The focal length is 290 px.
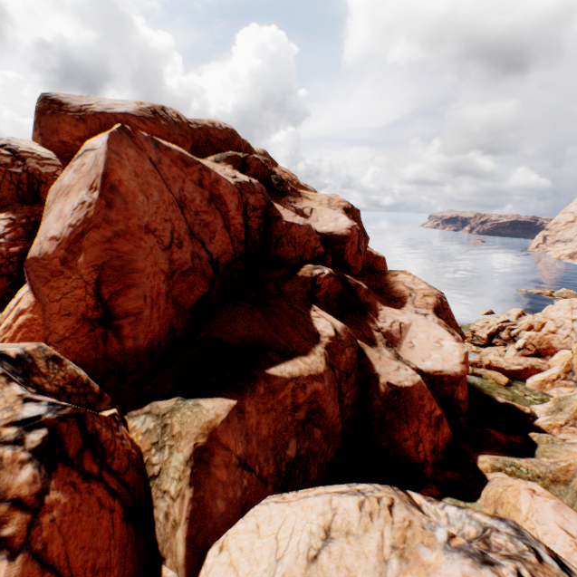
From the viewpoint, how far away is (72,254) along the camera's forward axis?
12.4m

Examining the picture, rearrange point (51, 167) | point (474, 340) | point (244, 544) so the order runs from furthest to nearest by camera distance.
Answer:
point (474, 340), point (51, 167), point (244, 544)

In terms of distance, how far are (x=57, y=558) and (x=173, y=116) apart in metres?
34.1

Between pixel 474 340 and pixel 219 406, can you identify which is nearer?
pixel 219 406

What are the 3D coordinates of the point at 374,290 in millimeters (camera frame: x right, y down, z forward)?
(8496, 184, 28537)

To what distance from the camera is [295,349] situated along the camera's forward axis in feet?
54.2

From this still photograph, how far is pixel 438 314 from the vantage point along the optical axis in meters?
27.6

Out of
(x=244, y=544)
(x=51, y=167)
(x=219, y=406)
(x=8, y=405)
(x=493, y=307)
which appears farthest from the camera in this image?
(x=493, y=307)

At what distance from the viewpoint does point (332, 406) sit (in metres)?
15.8

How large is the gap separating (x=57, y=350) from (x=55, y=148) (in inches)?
799

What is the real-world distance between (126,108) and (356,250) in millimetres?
26141

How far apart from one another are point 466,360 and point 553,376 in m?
25.6

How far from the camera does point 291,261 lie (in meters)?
25.7

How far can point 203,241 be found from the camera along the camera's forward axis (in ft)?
66.8

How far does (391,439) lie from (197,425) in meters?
14.1

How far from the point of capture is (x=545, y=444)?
21.1 m

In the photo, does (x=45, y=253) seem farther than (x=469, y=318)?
No

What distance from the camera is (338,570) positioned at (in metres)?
5.61

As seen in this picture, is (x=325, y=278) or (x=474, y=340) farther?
(x=474, y=340)

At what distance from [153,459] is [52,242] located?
1062cm

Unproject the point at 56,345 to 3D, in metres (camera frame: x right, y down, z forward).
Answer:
(-10.12, 2.50, 12.65)

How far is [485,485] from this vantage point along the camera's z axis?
17518mm

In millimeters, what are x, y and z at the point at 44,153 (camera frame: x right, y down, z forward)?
(-18920, -10486, 22537)
